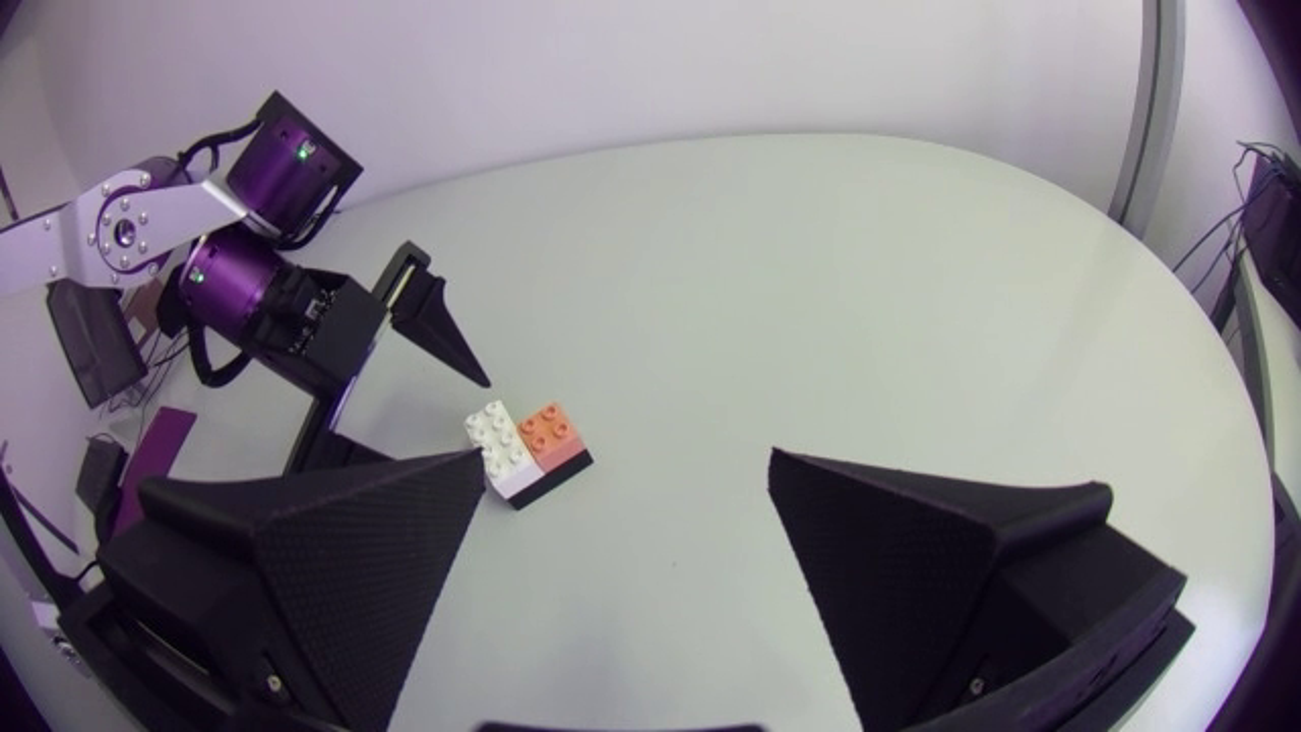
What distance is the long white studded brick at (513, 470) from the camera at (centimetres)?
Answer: about 27.3 cm
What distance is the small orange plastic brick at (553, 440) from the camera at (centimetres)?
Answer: about 27.9 cm
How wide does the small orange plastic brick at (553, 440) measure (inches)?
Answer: about 1.2 in
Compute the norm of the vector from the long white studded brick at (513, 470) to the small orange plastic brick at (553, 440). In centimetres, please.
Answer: about 3.2 cm
